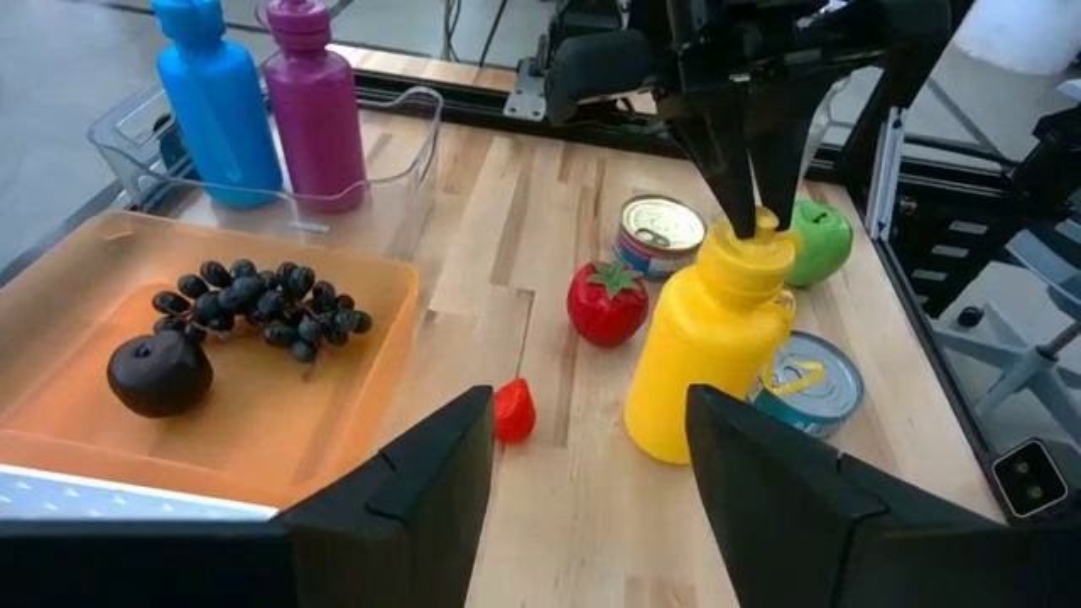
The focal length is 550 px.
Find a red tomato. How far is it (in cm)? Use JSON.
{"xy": [605, 296], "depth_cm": 42.3}
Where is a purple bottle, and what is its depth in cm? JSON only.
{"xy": [309, 73], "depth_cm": 45.4}
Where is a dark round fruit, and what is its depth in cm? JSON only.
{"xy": [159, 370], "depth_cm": 34.3}
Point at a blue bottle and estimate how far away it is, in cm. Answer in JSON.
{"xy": [208, 75], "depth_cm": 43.8}
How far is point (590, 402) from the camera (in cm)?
42.1
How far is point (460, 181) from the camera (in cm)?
60.8
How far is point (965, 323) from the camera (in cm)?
181.0
